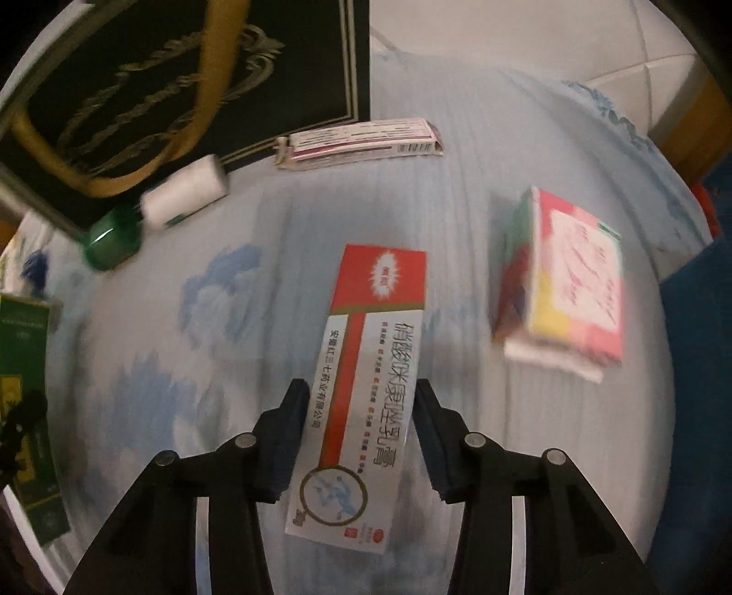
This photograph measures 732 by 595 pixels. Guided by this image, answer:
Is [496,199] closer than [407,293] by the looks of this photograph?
No

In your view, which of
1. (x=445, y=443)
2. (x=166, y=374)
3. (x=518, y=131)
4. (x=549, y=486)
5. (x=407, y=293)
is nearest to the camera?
(x=549, y=486)

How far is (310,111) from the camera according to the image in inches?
6.01

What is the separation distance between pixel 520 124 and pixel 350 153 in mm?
174

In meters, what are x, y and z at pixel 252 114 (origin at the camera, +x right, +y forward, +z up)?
(-0.068, 0.137, 0.125)

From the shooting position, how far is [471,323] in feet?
0.464

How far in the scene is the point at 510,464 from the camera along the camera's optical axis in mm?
65

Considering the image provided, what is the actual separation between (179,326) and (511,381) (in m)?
0.193

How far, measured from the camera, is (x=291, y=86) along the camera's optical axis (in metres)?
0.128

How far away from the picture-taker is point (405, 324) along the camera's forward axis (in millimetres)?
113

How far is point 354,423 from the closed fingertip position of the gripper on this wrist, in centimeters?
3.3

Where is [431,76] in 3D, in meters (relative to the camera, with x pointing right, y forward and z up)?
(0.074, 0.211, 0.246)

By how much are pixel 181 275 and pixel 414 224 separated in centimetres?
15.1

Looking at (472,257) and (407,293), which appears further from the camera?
(472,257)

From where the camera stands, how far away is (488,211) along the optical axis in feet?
0.528

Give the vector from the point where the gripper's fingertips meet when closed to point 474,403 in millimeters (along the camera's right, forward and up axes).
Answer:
(57, 1, -10)

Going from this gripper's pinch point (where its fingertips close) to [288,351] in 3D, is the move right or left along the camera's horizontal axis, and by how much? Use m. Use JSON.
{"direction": "left", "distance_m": 0.038}

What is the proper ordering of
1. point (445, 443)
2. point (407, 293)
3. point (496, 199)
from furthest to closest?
1. point (496, 199)
2. point (407, 293)
3. point (445, 443)

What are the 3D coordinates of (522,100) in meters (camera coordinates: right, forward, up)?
(0.176, 0.203, 0.230)

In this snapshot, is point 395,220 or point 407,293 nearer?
point 407,293

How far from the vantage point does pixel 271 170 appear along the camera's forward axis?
175mm

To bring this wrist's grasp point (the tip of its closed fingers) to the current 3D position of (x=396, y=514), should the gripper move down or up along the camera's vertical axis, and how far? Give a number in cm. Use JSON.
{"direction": "down", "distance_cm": 6.7}

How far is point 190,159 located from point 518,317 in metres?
0.214

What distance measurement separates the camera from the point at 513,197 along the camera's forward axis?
0.164 metres

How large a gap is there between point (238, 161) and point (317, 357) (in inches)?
5.91

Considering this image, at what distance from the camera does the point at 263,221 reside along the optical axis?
16.3 cm

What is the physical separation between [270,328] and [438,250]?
102mm
